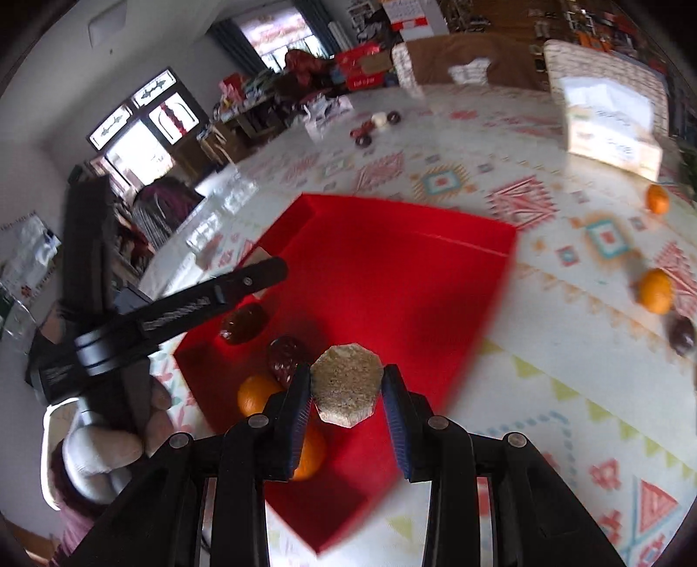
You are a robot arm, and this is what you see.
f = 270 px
the camera and the spot at pixel (534, 218) more than 40 cm apart? Reply YES or NO.
Answer: NO
How much further from the lens than the spot at pixel (489, 166) is the spot at pixel (190, 139) in centimetres? A rough figure will do.
Answer: 339
i need the depth for the spot at pixel (191, 142)
[centimetres] A rough figure will do.
Answer: 367
Give the depth of the spot at pixel (441, 460) relative to the camera. [centimetres] A rough figure will do.
Answer: 6
